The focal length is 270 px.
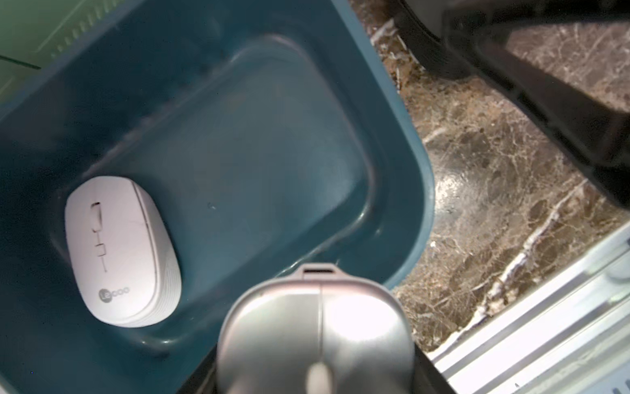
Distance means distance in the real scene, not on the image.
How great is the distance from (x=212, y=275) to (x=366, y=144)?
0.458 ft

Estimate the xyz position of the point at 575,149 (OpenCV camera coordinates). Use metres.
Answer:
(0.080, -0.014, 0.084)

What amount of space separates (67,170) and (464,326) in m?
0.300

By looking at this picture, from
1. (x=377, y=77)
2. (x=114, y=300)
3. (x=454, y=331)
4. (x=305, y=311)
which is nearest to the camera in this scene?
(x=305, y=311)

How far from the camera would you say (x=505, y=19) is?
8.6 centimetres

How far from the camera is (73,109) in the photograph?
146 millimetres

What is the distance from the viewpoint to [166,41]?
0.476 feet

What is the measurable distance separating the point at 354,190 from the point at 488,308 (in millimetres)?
133

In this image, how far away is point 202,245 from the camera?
0.641 ft

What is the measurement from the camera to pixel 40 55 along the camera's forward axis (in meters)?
0.154

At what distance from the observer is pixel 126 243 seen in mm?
173

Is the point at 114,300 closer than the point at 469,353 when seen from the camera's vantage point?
Yes

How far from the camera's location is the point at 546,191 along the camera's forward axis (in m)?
0.189

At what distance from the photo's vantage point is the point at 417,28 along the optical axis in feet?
0.496

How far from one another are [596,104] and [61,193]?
283 millimetres

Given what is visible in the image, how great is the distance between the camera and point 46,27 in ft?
0.472

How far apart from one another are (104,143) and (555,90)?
0.234m

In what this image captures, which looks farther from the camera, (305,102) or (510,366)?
(510,366)

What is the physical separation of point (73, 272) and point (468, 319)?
0.278 metres

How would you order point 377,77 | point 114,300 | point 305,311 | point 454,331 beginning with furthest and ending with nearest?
1. point 454,331
2. point 114,300
3. point 377,77
4. point 305,311

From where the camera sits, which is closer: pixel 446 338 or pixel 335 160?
pixel 335 160

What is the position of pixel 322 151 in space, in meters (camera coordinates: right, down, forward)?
(0.005, -0.028, 0.184)

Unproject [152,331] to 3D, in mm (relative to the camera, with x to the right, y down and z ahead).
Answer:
(-123, 96, 206)
